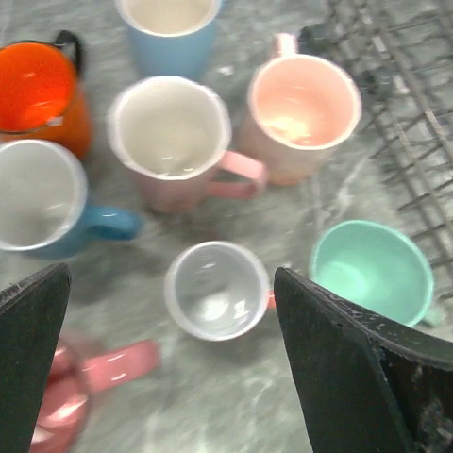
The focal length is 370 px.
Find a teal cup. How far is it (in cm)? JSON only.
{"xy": [362, 260], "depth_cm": 33.1}
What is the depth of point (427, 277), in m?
0.285
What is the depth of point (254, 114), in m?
0.291
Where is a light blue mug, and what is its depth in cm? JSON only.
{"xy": [25, 203], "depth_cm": 32.1}
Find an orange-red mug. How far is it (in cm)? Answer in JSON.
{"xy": [27, 92], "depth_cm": 33.5}
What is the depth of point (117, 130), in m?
0.260
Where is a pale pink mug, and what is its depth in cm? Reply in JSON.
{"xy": [170, 129], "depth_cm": 32.4}
